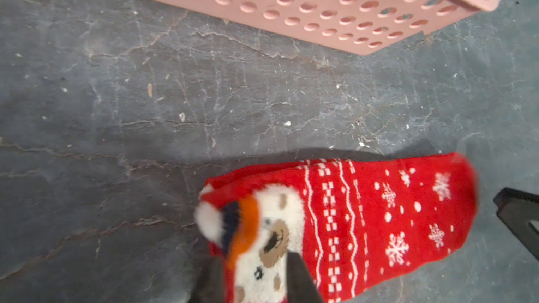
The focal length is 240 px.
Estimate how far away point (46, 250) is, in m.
0.10
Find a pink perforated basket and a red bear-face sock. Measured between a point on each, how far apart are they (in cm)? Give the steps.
Pink perforated basket: at (351, 1), depth ≈ 12.8 cm
Red bear-face sock: at (370, 220), depth ≈ 16.9 cm
Gap across the image ≈ 12.8 cm
Depth gap = 16.9 - 12.8 = 4.1 cm
Total distance = √(gap across the image² + depth gap²) = √(12.8² + 4.1²) = 13.4 cm
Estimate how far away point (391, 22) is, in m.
0.15
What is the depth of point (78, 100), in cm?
11.5
